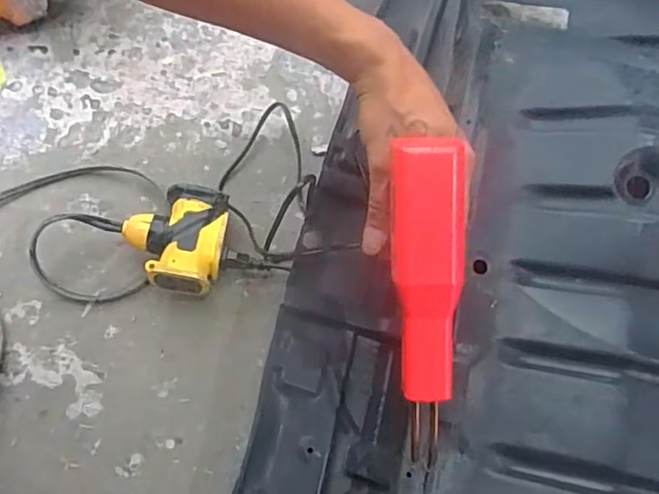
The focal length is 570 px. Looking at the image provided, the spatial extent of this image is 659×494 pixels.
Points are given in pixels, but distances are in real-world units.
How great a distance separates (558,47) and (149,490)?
521 millimetres

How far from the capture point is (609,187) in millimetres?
461

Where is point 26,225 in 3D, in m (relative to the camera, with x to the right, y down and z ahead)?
(-0.277, -0.019, 0.522)

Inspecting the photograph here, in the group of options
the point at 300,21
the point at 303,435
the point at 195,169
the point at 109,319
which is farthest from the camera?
the point at 195,169

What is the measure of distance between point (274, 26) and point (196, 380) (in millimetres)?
286

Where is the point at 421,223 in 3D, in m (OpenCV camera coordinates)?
(0.055, -0.014, 0.344)

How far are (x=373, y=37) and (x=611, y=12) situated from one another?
29.7 cm

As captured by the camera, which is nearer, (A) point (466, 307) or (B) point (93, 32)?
(A) point (466, 307)

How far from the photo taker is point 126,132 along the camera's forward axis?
55.4 centimetres

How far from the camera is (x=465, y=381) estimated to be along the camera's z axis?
444mm

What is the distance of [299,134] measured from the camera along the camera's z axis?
56.1cm

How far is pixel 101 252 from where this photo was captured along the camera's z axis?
0.517 metres

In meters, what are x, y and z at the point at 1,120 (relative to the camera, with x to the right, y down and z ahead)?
(-0.317, -0.123, 0.554)

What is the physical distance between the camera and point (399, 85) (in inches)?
14.65

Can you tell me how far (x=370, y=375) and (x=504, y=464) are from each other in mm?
120

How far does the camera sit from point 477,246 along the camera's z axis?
480mm

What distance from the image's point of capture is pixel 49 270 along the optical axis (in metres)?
0.503

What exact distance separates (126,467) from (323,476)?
0.156 metres

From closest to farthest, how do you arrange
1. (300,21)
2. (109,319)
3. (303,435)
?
1. (300,21)
2. (303,435)
3. (109,319)

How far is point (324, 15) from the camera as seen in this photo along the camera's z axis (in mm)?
358

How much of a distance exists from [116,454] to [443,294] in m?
0.296

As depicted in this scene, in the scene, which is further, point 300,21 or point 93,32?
point 93,32
